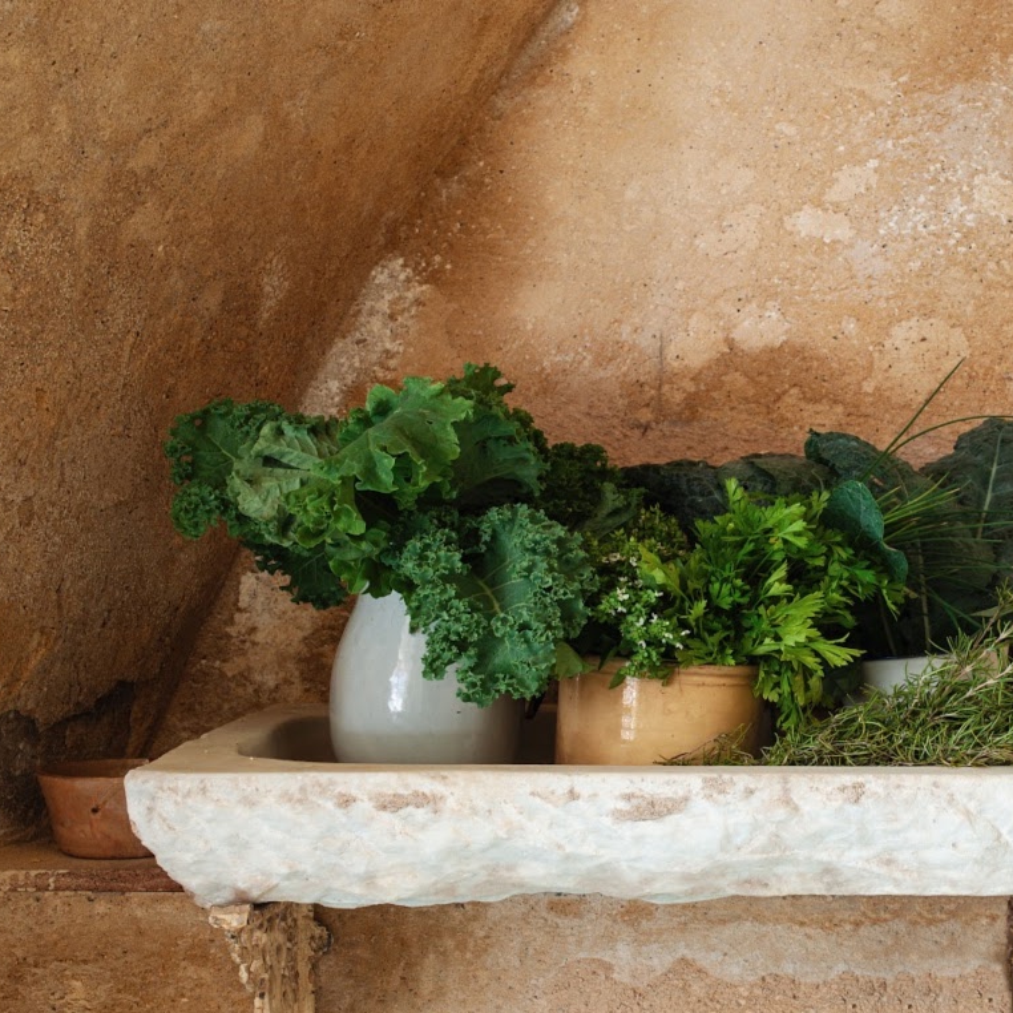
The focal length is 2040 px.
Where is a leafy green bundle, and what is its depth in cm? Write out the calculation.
Position in the image: (402, 519)
Endpoints: (178, 420), (584, 598)
Apparent size = sqrt((584 - 178)**2 + (598 - 420)**2) = 443 px
Actual size ~ 33.4 cm
Depth = focal length * actual size / apparent size = 2040 * 33.4 / 443 = 153.8 cm
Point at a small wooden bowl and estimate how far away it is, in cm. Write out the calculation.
Position in the image: (91, 808)
Endpoints: (61, 761), (118, 856)
Apparent size = sqrt((118 - 61)**2 + (856 - 761)**2) = 111 px
Actual size ~ 9.3 cm
Depth = focal length * actual size / apparent size = 2040 * 9.3 / 111 = 170.9 cm
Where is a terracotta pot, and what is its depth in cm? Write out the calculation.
Position in the image: (653, 713)
Endpoints: (556, 727), (759, 698)
Apparent size = sqrt((759 - 556)**2 + (727 - 698)**2) = 205 px
Actual size ~ 16.0 cm
Depth = focal length * actual size / apparent size = 2040 * 16.0 / 205 = 159.2 cm
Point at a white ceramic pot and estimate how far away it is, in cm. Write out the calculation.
Position in the image: (406, 698)
Endpoints: (339, 649), (508, 762)
Apparent size = sqrt((508 - 339)**2 + (762 - 649)**2) = 203 px
Actual size ~ 16.1 cm
Depth = focal length * actual size / apparent size = 2040 * 16.1 / 203 = 161.8 cm
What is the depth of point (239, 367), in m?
1.842
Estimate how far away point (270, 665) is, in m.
1.944
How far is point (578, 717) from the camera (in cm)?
161.2
